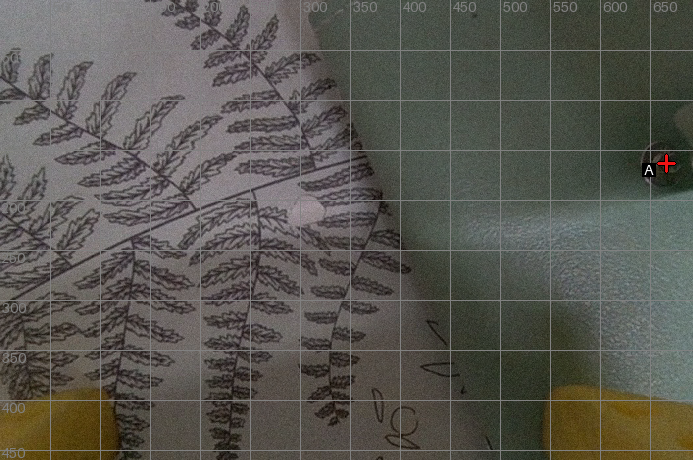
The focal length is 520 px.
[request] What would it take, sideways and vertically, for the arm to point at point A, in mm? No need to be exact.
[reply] 60mm right, 40mm up
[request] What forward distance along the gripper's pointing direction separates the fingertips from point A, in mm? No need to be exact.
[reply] 21mm
